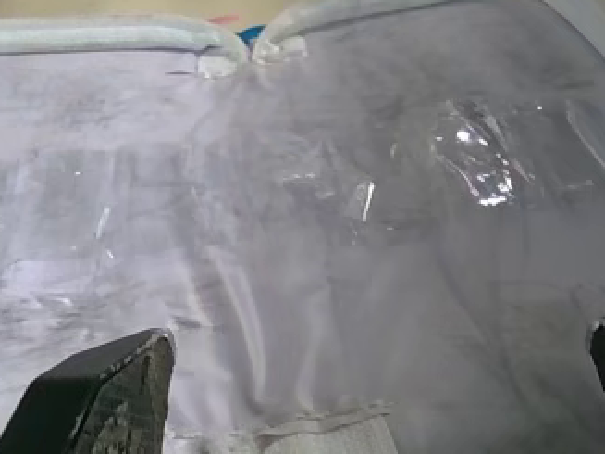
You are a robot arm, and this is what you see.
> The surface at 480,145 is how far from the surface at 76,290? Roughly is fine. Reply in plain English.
~8 cm
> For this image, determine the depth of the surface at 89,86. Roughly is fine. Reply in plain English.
18 cm or so.
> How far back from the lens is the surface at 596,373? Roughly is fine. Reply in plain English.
Roughly 10 cm.
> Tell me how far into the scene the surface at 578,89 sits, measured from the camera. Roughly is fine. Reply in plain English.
Approximately 16 cm.
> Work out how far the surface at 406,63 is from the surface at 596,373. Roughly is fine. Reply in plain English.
Looks like 10 cm.
